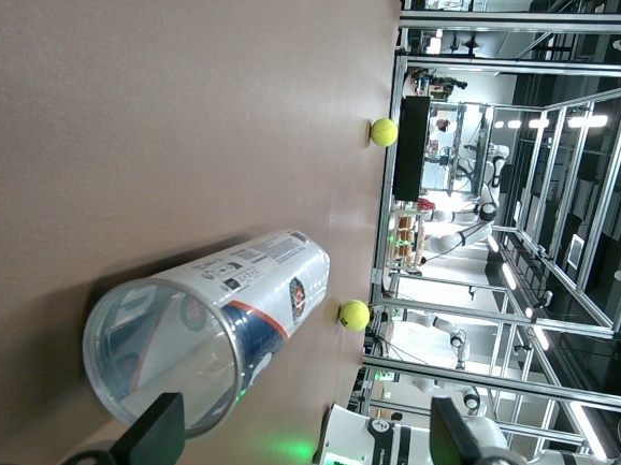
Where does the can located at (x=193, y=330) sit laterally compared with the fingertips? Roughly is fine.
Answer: It comes to 8 centimeters to the left.
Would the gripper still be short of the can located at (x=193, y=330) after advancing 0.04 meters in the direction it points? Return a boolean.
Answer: True
